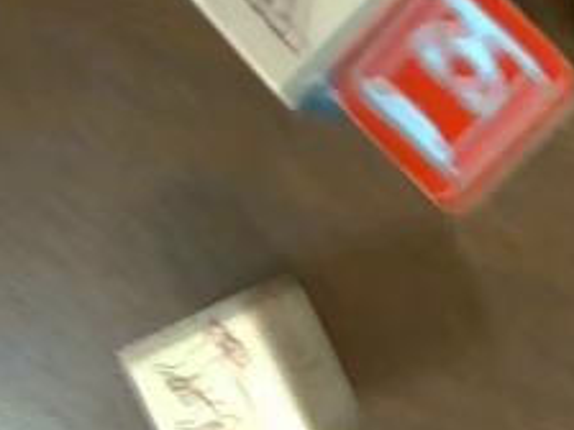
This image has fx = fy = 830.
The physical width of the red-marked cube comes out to three centimetres.
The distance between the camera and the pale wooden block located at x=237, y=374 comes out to fifteen centimetres.
